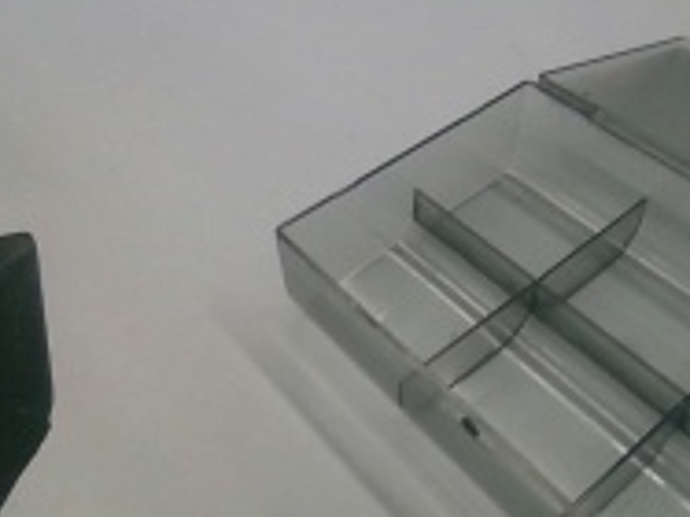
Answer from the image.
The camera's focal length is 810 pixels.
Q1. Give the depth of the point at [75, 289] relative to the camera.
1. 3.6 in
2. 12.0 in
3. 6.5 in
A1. 2.

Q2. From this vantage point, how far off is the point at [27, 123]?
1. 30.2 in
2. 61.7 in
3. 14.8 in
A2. 3.

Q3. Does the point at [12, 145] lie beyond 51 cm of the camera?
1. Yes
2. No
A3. 2.

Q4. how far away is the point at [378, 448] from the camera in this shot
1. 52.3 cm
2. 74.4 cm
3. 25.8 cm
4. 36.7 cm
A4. 3.

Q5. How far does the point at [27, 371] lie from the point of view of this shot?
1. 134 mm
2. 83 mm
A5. 2.

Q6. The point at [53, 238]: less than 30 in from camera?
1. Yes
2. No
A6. 1.

